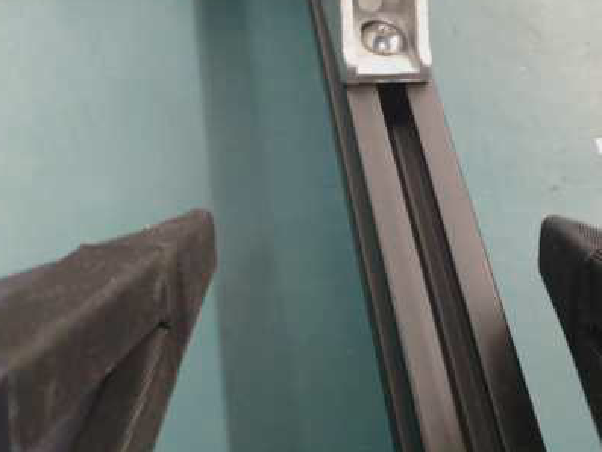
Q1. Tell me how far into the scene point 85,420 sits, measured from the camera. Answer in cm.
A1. Roughly 13.9 cm.

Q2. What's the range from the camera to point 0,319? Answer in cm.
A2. Roughly 11.0 cm from the viewpoint.

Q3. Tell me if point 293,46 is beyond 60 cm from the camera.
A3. no

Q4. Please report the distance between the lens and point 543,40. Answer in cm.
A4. 27.3 cm, roughly.

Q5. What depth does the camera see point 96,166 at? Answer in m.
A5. Depth: 0.227 m.

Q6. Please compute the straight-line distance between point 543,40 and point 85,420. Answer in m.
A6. It comes to 0.186 m.

